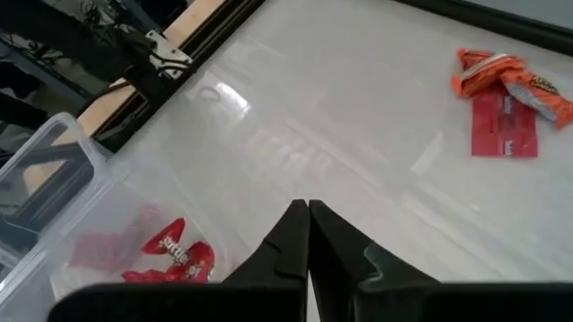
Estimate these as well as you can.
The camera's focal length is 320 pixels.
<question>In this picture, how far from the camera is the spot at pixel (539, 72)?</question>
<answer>About 374 mm.</answer>
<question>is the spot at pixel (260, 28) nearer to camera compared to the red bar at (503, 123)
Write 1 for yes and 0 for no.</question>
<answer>0</answer>
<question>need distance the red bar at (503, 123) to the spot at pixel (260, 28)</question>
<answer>About 437 mm.</answer>
